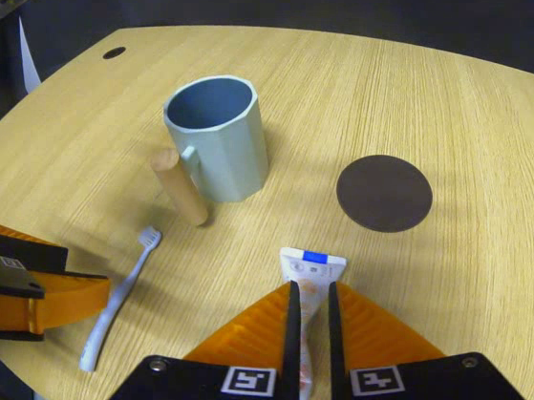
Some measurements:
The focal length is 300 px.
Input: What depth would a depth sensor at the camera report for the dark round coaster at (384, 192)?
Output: 26.2 centimeters
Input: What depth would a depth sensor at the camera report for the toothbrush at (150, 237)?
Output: 22.7 centimeters
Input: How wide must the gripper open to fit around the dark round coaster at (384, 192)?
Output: 8.9 centimeters
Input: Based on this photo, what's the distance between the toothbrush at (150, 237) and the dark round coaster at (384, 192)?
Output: 21.0 centimeters
